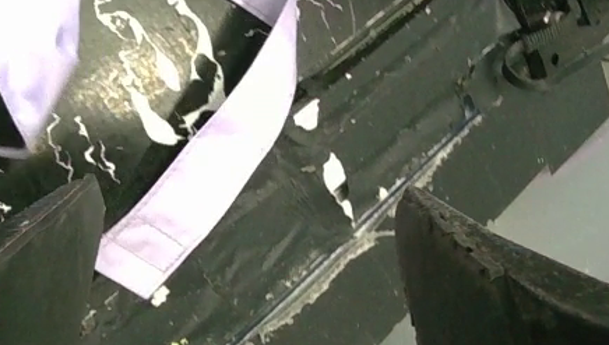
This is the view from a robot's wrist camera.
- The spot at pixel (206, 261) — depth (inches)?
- ~9.5 inches
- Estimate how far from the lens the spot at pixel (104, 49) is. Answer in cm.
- ~20.2 centimeters
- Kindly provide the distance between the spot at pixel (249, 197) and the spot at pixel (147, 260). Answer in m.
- ~0.048 meters
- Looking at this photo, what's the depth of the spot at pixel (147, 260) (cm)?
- ~22.4 centimeters
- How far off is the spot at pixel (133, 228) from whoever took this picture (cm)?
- ~21.9 centimeters
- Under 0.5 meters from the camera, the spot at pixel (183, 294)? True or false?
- true
